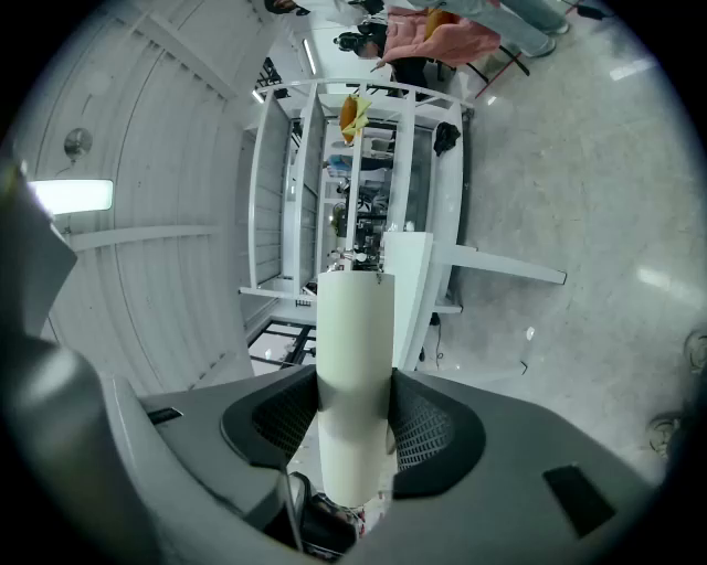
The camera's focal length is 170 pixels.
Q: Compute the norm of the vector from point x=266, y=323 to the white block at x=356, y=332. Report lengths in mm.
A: 7263 millimetres.
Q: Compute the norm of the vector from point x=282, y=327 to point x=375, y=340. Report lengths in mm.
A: 6922 millimetres.
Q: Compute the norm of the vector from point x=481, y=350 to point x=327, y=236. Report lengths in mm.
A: 5809 millimetres.
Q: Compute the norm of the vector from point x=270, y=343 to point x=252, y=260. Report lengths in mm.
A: 5038 millimetres.
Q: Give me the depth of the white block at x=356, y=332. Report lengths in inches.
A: 3.2 inches.
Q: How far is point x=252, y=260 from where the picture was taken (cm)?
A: 124.0 centimetres.
